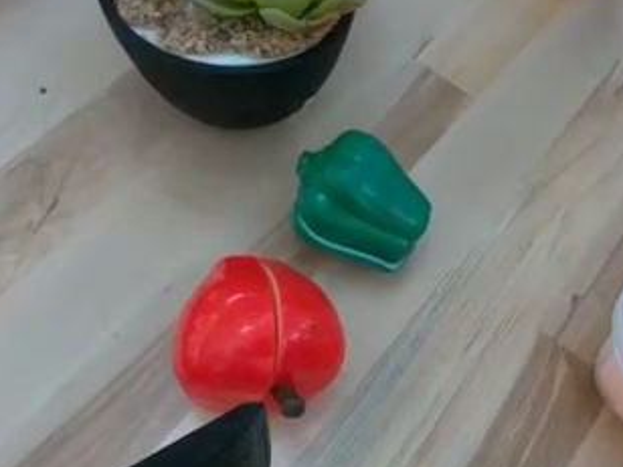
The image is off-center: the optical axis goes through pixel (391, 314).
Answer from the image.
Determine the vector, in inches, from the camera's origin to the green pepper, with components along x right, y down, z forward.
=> [-0.5, -1.5, 10.0]
